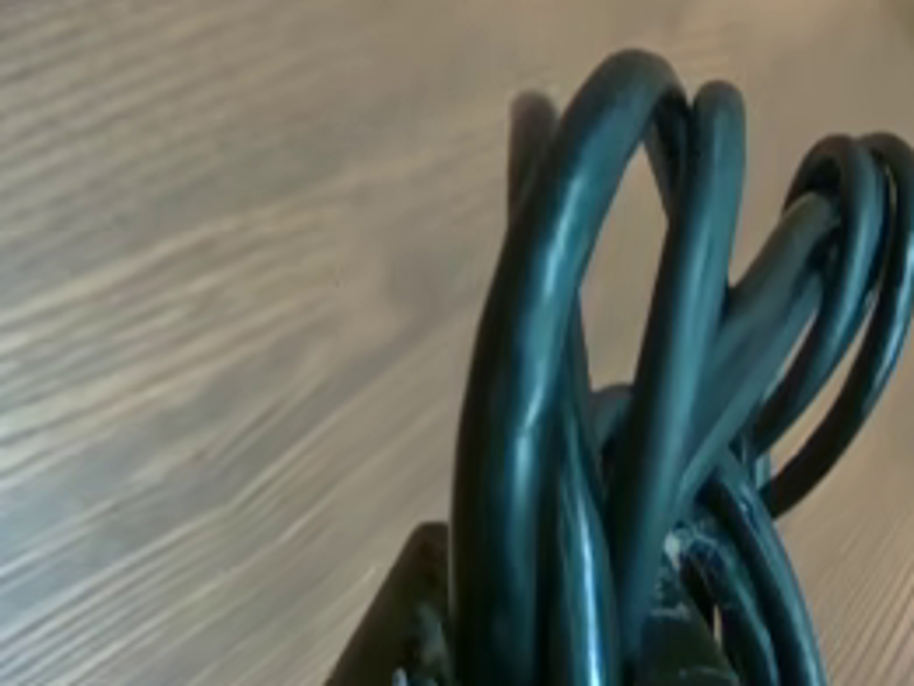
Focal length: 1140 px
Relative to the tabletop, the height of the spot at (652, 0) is 0.0 centimeters.
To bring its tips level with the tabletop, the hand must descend 29.7 centimeters.
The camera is 37.8 centimeters above the tabletop.
